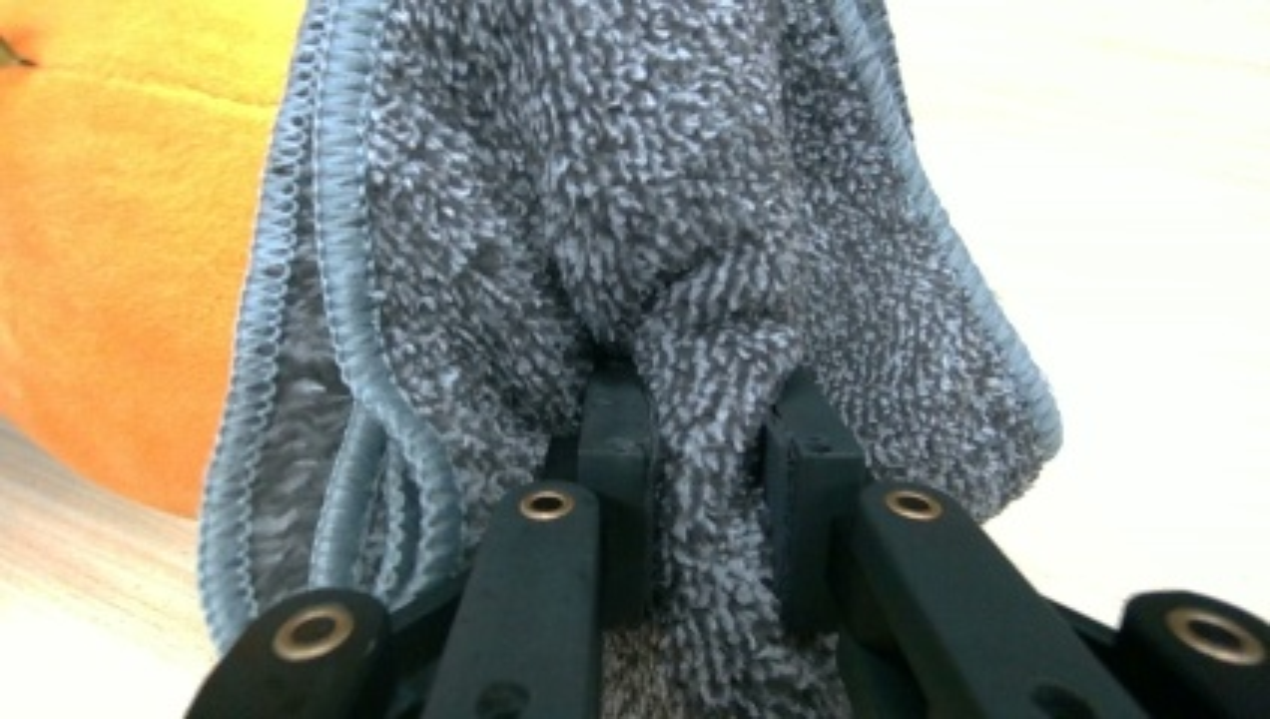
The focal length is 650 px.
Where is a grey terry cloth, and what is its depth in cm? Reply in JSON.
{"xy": [585, 178], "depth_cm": 8.4}
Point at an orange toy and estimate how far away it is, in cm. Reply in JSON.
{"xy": [139, 109], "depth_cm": 9.4}
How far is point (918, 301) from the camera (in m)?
0.109
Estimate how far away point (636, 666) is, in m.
0.083
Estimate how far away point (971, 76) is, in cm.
23.5
